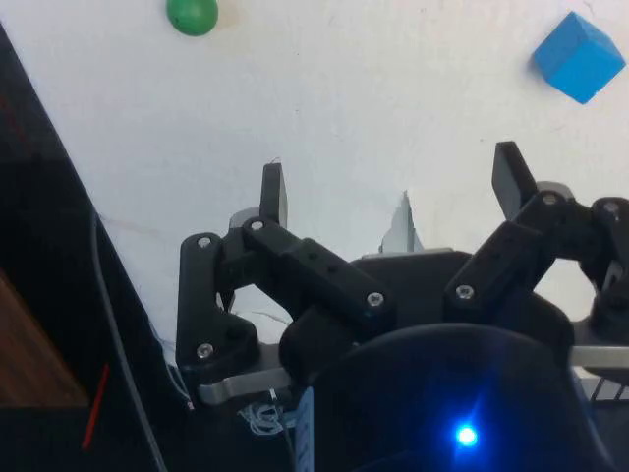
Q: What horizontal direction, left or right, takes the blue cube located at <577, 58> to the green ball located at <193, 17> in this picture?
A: left
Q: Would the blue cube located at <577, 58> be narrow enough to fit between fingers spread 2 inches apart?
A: no
